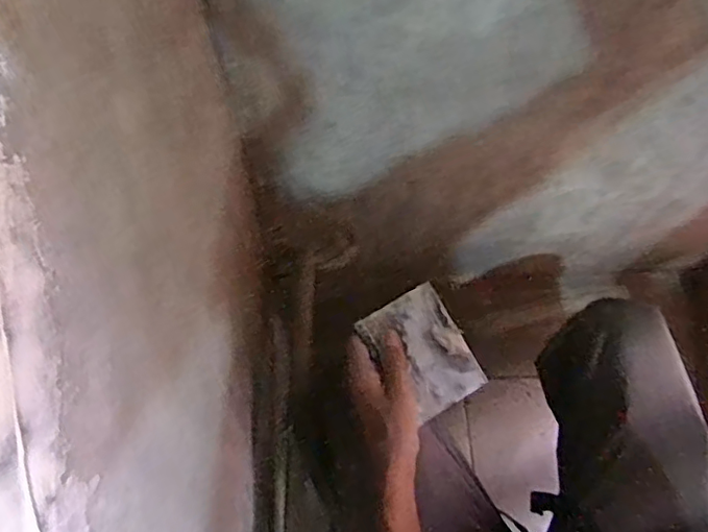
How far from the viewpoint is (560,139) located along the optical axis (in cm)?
65.1

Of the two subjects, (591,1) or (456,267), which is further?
(456,267)

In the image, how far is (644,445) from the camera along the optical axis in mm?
626

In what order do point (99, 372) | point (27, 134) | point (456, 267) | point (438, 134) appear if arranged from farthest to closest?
1. point (456, 267)
2. point (438, 134)
3. point (99, 372)
4. point (27, 134)

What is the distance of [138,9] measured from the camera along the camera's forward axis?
0.31 m

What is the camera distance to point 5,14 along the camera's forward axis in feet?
0.57

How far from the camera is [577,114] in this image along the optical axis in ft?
2.00

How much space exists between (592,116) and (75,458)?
578 mm

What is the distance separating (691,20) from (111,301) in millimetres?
518

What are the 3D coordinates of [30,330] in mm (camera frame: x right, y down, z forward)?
(-104, 21, 182)

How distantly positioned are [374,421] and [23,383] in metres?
0.41

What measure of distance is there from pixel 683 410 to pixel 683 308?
0.35 meters

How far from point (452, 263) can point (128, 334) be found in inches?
27.40

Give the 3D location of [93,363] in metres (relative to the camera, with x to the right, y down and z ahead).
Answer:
(-0.105, 0.039, 0.230)

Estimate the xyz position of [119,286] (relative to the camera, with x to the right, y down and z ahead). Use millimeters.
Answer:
(-109, 9, 266)

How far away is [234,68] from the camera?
49.8 cm

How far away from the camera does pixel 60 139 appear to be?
8.32 inches

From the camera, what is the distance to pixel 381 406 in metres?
0.55

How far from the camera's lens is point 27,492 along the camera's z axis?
17.6cm

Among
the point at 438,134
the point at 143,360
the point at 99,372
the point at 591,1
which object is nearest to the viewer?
the point at 99,372

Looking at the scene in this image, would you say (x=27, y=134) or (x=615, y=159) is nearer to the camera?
(x=27, y=134)

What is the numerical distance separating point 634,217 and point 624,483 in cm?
36.3

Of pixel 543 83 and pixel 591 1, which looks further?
pixel 543 83
